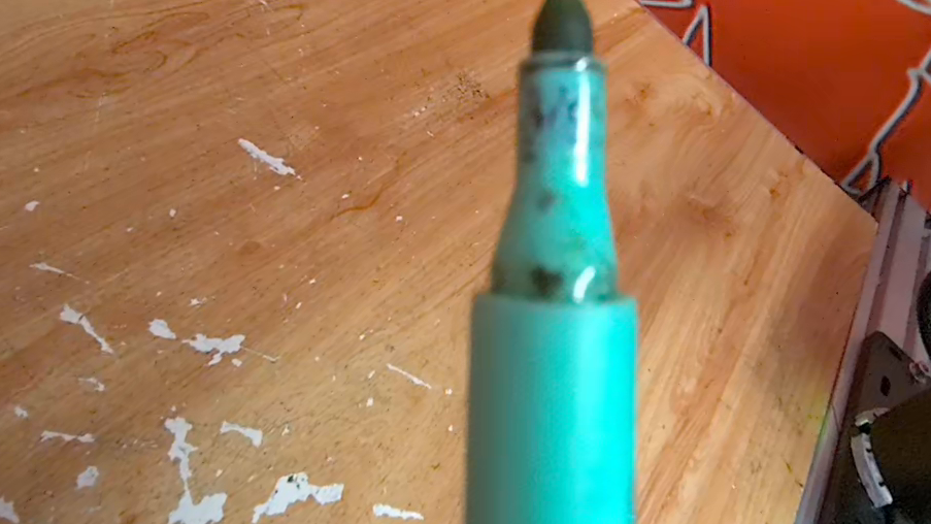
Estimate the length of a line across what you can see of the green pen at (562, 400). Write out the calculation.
Physical span ≈ 1.4 cm
Endpoints: (470, 400), (635, 401)
Span in pixels = √((635 − 470)² + (401 − 400)²) = 165 px
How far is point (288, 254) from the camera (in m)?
0.30
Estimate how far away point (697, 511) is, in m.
0.32
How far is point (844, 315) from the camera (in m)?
0.47
